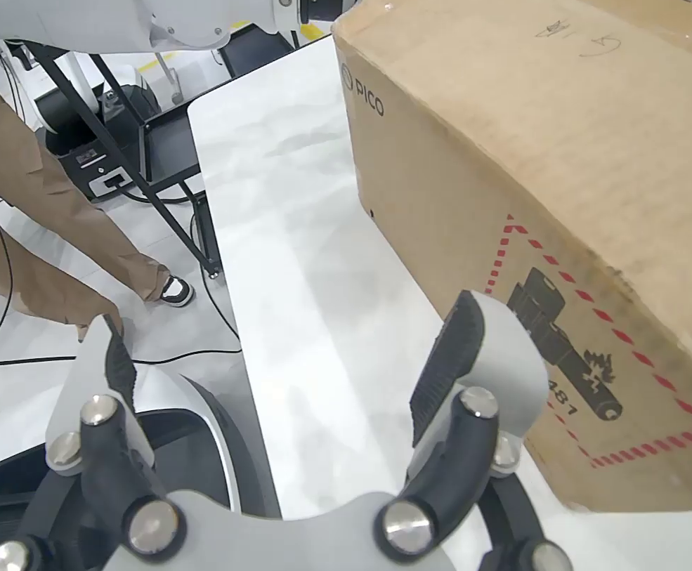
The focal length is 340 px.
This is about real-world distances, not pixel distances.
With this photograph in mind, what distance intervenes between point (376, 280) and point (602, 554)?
0.740 feet

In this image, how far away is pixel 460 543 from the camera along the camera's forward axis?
0.21 m

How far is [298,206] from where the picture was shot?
0.37 meters

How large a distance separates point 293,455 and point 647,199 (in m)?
0.25

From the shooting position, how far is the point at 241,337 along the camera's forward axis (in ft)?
0.99

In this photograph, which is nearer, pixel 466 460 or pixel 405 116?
pixel 466 460

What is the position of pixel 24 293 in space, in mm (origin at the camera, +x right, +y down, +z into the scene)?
(-823, 28, 740)

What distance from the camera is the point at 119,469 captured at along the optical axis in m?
0.06

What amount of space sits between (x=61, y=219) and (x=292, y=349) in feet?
2.71

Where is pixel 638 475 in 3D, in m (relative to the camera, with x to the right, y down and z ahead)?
(0.115, 0.074, 0.139)

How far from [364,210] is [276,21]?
0.640 ft

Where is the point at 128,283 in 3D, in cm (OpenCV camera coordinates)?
(-72.6, 0.8, 103.1)

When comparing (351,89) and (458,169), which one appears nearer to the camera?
(458,169)

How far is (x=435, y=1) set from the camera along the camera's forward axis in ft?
0.64

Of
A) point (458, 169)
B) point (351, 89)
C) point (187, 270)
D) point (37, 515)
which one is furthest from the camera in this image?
point (187, 270)

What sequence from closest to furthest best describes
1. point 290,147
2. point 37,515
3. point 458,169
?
point 37,515
point 458,169
point 290,147

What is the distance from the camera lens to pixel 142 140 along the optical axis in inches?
32.63

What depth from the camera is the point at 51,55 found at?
0.48 metres

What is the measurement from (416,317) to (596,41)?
0.20m

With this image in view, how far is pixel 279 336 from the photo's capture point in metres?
0.30

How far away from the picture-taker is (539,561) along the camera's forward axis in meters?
0.07

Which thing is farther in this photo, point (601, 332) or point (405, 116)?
point (405, 116)

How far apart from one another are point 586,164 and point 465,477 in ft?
0.40
